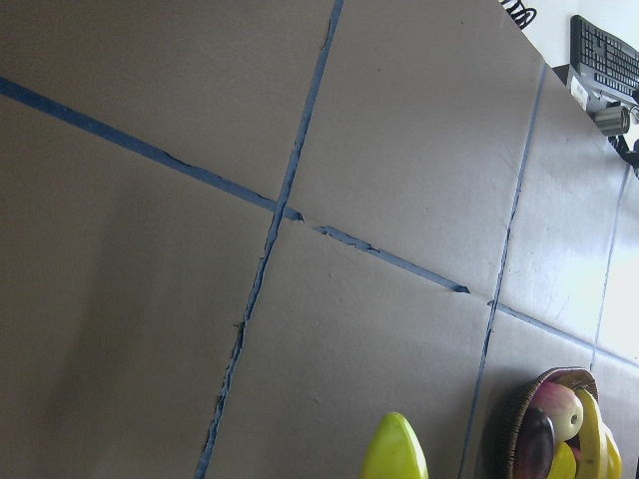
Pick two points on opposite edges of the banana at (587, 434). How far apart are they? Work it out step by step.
Real span: about 3.7 cm
Endpoints: (578, 434), (604, 434)
Span in pixels = 604 - 578 = 26 px
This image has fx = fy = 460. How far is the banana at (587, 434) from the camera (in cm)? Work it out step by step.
Distance = focal length * real span / span in pixels = 460 * 3.7 / 26 = 65.5 cm
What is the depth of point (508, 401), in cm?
69.8
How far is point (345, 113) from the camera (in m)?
0.469
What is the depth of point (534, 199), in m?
0.729
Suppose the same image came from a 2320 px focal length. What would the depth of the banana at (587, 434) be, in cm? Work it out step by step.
Distance = focal length * real span / span in pixels = 2320 * 3.7 / 26 = 330.2 cm
